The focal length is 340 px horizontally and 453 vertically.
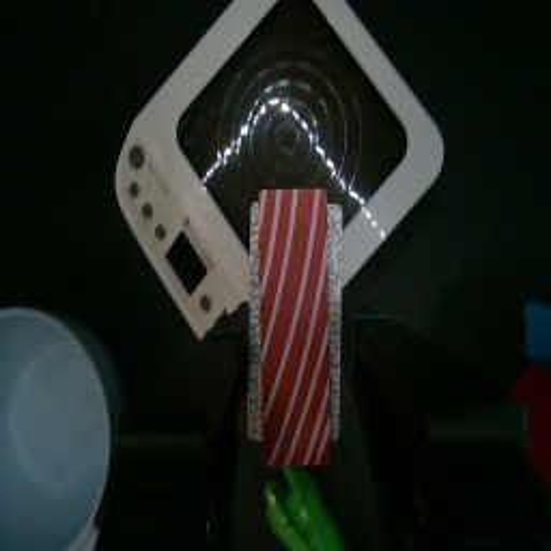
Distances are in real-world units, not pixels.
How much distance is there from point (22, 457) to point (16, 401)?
0.033 metres

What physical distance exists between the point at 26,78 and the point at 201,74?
6.48 inches

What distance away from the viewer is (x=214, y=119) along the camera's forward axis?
0.237 m

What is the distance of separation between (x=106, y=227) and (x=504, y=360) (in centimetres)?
30.4

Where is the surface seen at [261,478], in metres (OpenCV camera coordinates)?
(-0.012, 0.114, 0.250)

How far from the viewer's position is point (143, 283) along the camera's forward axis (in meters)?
0.259

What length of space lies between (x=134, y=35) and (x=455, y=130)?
0.843 ft

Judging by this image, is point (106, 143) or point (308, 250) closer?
point (308, 250)

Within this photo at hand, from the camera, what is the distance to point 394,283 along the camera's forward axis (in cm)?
24.4

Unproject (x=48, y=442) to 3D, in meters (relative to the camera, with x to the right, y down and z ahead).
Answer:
(-0.179, 0.099, 0.262)

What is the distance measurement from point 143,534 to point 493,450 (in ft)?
0.240

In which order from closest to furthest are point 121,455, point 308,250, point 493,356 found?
1. point 121,455
2. point 308,250
3. point 493,356

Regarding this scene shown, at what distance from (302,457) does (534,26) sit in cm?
28.9

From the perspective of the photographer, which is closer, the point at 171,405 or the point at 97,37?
the point at 171,405

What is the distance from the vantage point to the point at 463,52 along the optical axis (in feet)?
0.819

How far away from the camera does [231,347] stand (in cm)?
10.4

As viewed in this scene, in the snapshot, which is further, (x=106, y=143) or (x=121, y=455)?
(x=106, y=143)

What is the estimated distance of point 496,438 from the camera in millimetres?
71

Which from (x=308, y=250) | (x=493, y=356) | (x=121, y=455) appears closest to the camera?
(x=121, y=455)

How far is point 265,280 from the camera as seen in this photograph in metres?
0.116

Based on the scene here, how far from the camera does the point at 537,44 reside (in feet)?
0.807

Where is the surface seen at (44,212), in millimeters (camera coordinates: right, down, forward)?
(-190, -38, 273)

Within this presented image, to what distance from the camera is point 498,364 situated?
0.235m
